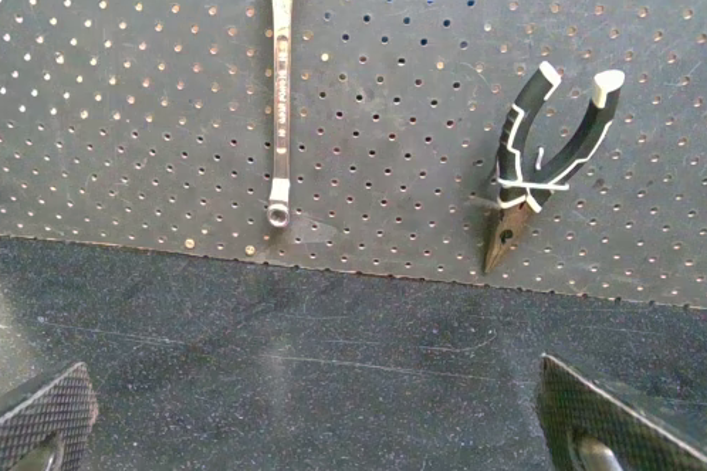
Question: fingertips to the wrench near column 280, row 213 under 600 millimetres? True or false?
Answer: True

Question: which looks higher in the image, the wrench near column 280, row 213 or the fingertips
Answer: The wrench near column 280, row 213

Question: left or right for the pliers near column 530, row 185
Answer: Right

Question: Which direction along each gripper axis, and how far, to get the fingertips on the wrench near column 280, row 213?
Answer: Left 3.6 centimetres, then down 8.8 centimetres, then forward 25.9 centimetres

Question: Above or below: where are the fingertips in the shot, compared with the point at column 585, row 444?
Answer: Above

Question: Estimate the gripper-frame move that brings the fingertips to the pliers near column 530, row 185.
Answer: Right 13.4 centimetres, then down 4.1 centimetres, then forward 21.7 centimetres

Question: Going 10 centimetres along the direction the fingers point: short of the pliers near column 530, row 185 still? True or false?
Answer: True

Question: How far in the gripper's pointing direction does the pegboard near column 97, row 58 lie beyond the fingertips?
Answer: 27.0 centimetres

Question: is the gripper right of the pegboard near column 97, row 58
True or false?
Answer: True

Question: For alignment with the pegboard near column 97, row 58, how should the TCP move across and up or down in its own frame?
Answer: Left 16.9 centimetres, then up 2.8 centimetres

